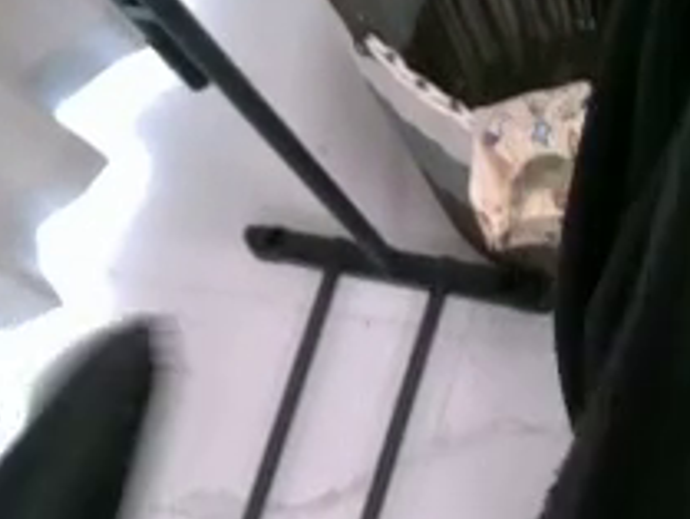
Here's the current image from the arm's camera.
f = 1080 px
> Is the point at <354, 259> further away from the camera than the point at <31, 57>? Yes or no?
no
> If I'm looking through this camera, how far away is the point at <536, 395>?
approx. 1.16 m
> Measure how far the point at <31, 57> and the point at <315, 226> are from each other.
approx. 0.50 m
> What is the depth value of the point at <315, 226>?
approx. 1.36 m
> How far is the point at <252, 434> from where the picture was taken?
approx. 1.28 m
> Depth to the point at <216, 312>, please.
approx. 1.36 m
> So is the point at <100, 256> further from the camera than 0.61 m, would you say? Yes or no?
yes
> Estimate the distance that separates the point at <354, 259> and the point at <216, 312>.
approx. 0.20 m
